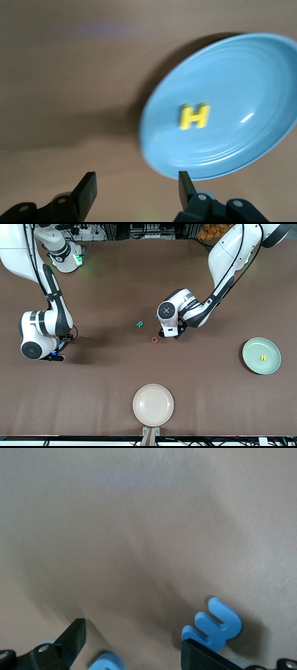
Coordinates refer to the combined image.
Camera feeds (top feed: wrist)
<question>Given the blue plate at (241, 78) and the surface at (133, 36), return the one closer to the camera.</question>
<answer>surface at (133, 36)</answer>
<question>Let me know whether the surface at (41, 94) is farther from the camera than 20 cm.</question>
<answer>Nope.</answer>
